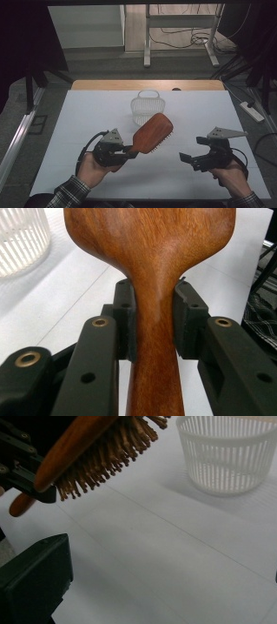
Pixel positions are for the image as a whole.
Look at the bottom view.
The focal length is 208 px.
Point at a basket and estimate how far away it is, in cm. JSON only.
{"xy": [230, 455], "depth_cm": 25.2}
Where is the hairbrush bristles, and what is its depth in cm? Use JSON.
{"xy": [110, 449], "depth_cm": 12.6}
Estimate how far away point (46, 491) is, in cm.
19.1
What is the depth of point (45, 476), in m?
0.144
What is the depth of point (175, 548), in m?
0.281
